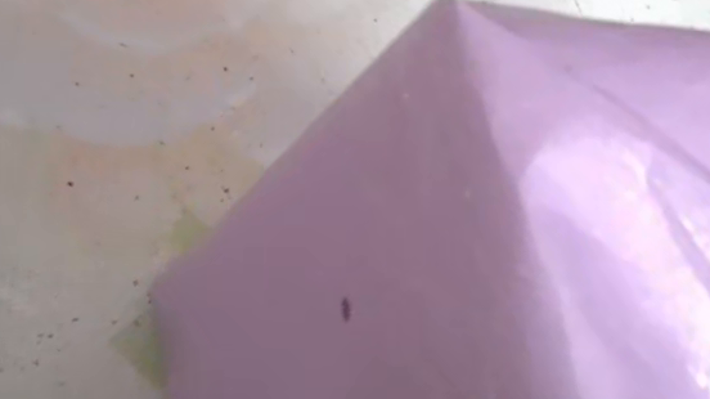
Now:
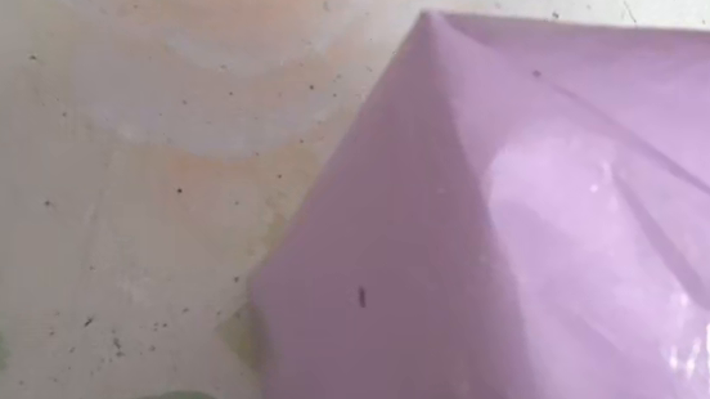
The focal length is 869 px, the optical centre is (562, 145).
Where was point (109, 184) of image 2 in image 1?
out of view
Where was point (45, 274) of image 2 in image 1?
out of view
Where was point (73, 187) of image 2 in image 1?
out of view
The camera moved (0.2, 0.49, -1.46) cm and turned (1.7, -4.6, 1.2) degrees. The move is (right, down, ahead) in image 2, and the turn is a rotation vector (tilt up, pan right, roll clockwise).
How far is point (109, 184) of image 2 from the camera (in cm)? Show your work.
Same point in image 1: out of view, so can't triangulate
Depth ≈ 18.8 cm
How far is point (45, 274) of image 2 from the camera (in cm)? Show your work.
Same point in image 1: out of view, so can't triangulate
Depth ≈ 17.7 cm
